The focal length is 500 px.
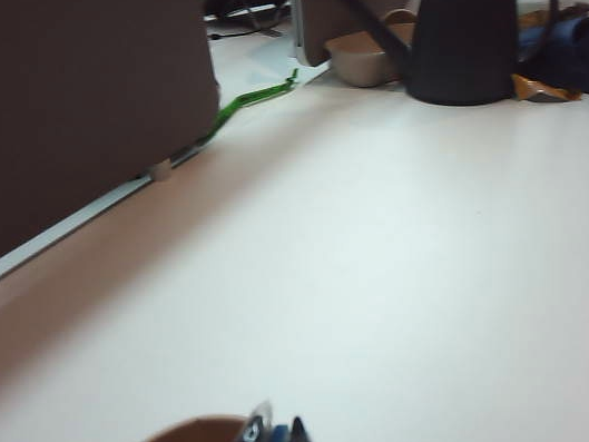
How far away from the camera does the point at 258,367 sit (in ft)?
1.03

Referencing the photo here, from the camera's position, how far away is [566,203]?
1.444 ft

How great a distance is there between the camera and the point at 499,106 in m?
0.64

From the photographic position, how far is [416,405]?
280 millimetres

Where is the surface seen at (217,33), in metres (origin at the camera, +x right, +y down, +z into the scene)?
(-0.156, -0.382, 1.059)

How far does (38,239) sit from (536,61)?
2.034ft

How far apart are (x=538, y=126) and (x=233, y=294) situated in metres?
0.42

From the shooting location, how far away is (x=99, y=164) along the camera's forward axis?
1.486 ft

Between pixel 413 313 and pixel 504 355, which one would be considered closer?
pixel 504 355

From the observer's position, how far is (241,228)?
448 mm

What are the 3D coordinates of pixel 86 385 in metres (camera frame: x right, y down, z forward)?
(-0.127, 0.101, 0.316)

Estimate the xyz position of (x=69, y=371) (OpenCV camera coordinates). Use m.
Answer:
(-0.142, 0.095, 0.327)

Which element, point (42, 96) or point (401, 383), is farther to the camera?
point (42, 96)

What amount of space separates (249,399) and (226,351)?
4.3cm

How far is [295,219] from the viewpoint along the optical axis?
0.45 m

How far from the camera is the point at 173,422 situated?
287 mm

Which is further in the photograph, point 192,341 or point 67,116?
point 67,116

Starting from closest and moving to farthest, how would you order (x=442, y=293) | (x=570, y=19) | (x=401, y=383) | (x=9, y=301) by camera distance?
1. (x=401, y=383)
2. (x=442, y=293)
3. (x=9, y=301)
4. (x=570, y=19)

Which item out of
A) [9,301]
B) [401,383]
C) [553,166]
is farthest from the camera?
[553,166]

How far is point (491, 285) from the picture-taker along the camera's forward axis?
0.36 m

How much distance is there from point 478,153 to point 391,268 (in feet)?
0.74

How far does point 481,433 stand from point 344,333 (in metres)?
0.10

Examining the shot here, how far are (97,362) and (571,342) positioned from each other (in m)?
0.30
